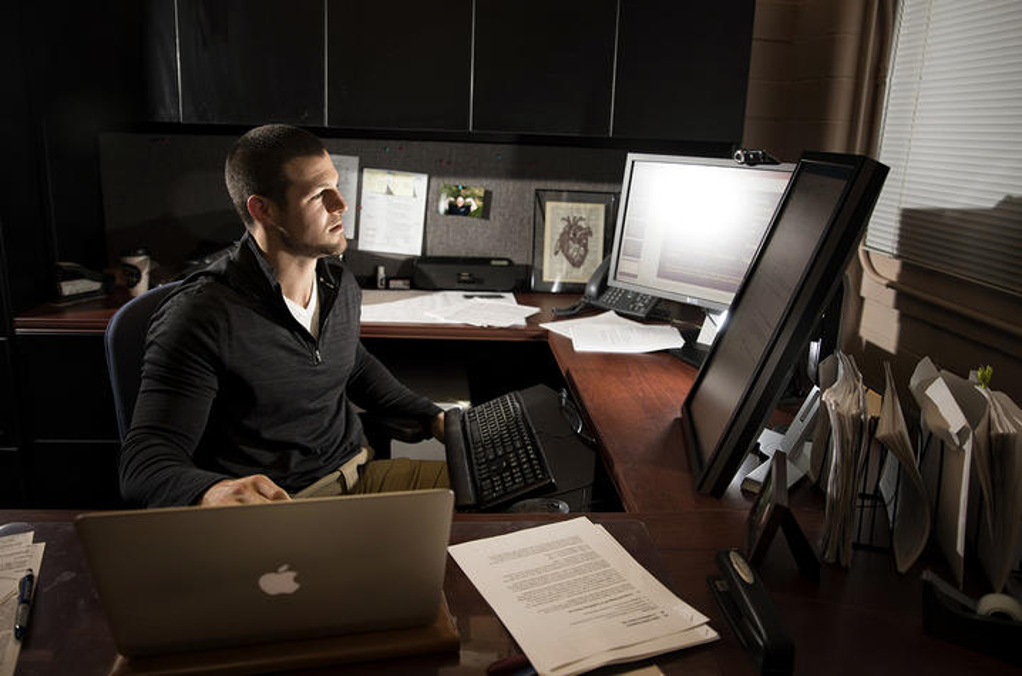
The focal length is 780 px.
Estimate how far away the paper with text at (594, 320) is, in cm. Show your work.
Opposite edges: (540, 326), (638, 323)
Actual span across the view: about 28.9 cm
Span in pixels = sqrt((638 - 540)^2 + (326 - 323)^2) = 98 px
Distance = focal length * actual span / span in pixels = 780 * 28.9 / 98 = 230.0 cm
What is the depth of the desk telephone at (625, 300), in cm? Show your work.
Opposite edges: (596, 297), (653, 310)
Actual span across the view: about 17.7 cm
Span in pixels = sqrt((653 - 596)^2 + (310 - 297)^2) = 58 px
Distance = focal length * actual span / span in pixels = 780 * 17.7 / 58 = 238.0 cm
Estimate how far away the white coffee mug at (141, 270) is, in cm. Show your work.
Opposite edges: (134, 251), (144, 293)
Actual span across the view: about 13.6 cm
Span in pixels = sqrt((144 - 134)^2 + (293 - 251)^2) = 43 px
Distance = focal length * actual span / span in pixels = 780 * 13.6 / 43 = 246.7 cm
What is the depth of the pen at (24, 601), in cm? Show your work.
Opposite edges: (28, 568), (20, 642)
Actual span across the view: about 7.8 cm
Span in pixels = sqrt((28 - 20)^2 + (642 - 568)^2) = 74 px
Distance = focal length * actual span / span in pixels = 780 * 7.8 / 74 = 82.2 cm
